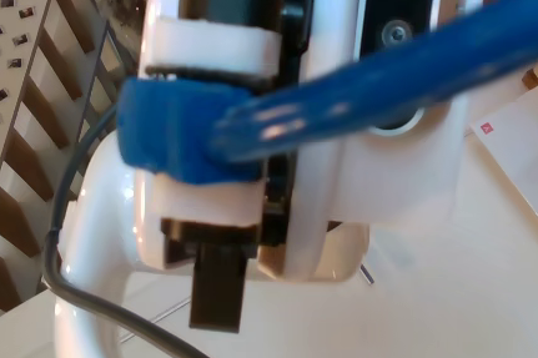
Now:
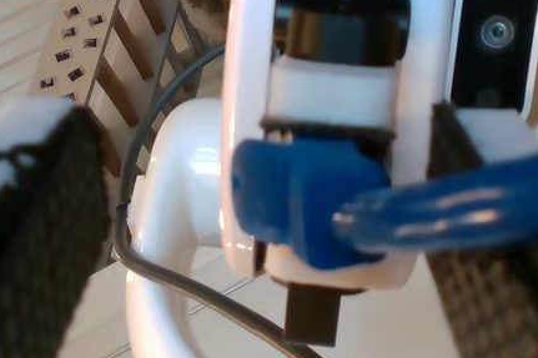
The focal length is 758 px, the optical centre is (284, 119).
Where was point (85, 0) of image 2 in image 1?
[9, 20]
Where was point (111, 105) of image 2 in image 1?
[39, 126]
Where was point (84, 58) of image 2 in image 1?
[8, 78]
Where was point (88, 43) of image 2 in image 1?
[12, 63]
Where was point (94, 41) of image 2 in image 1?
[18, 62]
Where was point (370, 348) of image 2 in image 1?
out of view
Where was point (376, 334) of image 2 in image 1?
[310, 354]
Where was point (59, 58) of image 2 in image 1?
out of view
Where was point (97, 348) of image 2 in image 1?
out of view
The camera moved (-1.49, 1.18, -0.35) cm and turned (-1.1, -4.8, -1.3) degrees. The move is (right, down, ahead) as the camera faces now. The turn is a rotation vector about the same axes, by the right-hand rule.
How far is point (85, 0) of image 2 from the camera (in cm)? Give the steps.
In image 1: (9, 20)
Lens distortion: small
With the camera's turn undone = (9, 20) rotated by (1.1, 4.8, 1.3) degrees = (81, 3)
Shift in x = 81 − 85 = -4 px, too small to triangulate
Depth ≈ 362.1 cm
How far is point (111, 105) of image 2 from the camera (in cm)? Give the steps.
In image 1: (39, 126)
Lens distortion: small
With the camera's turn undone = (39, 126) rotated by (1.1, 4.8, 1.3) degrees = (107, 107)
Shift in x = 107 − 111 = -4 px, too small to triangulate
Depth ≈ 425.2 cm
